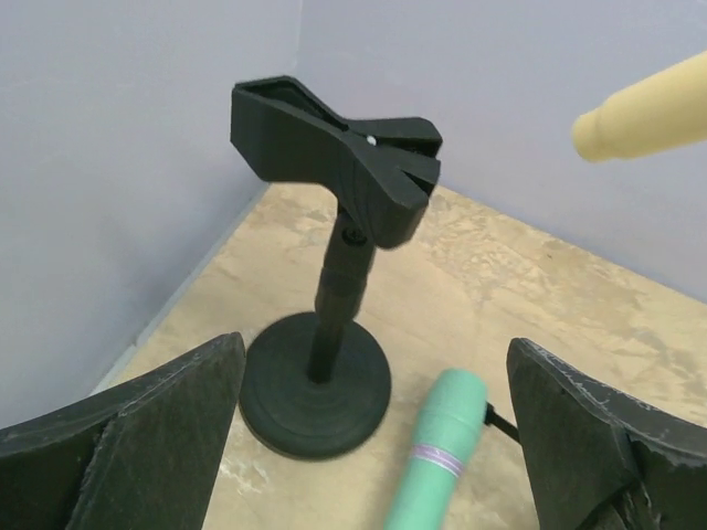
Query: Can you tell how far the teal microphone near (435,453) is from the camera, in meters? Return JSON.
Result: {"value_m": 0.298}
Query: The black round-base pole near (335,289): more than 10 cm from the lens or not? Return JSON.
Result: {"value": true}
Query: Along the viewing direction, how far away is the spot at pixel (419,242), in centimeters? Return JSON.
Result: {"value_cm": 45.0}
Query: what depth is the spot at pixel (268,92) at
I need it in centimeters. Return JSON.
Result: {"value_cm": 17.4}
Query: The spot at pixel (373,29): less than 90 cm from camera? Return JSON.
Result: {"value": true}
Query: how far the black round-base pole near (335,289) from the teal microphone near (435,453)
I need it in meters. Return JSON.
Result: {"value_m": 0.136}
